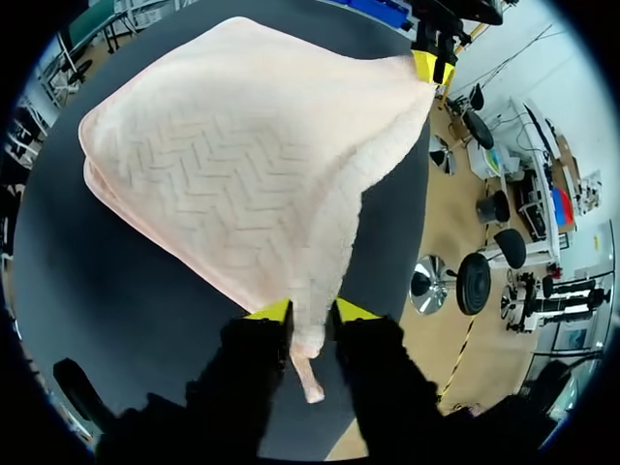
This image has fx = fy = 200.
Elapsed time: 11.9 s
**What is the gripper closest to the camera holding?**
A pale pink towel

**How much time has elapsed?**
11.9 s

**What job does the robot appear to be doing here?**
Folding or spreading a towel

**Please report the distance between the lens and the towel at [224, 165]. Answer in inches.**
6.0 inches.

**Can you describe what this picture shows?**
A fisheye view shows grippers with yellow tips holding a pale pink towel over a dark round-looking surface, with stools and cluttered desks in the room behind.

